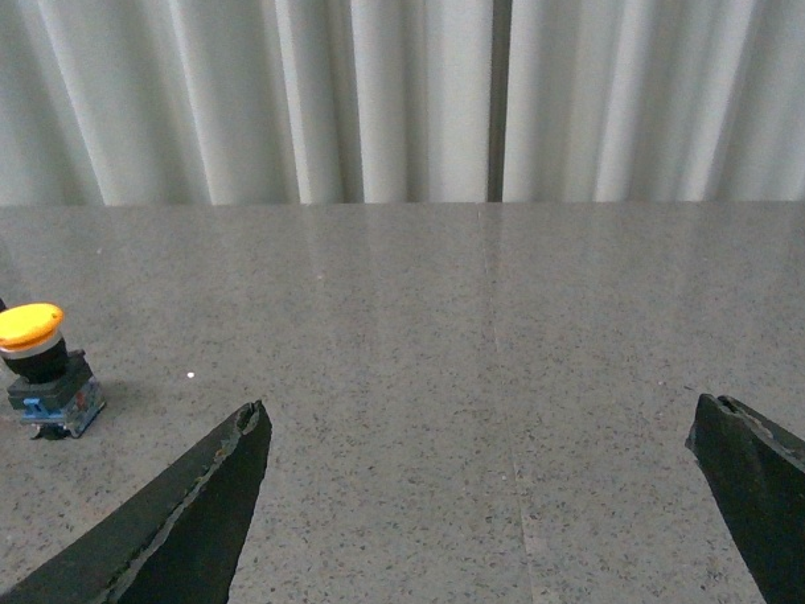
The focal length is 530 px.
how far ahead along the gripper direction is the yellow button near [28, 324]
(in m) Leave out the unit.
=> 0.165
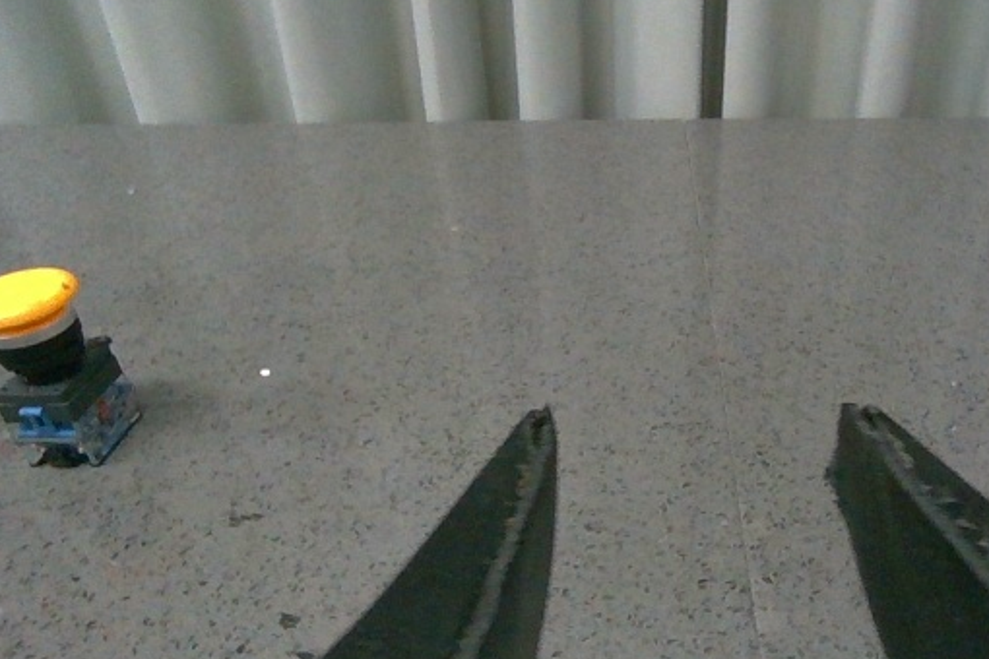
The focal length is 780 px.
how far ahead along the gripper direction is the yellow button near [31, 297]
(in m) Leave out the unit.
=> 0.165
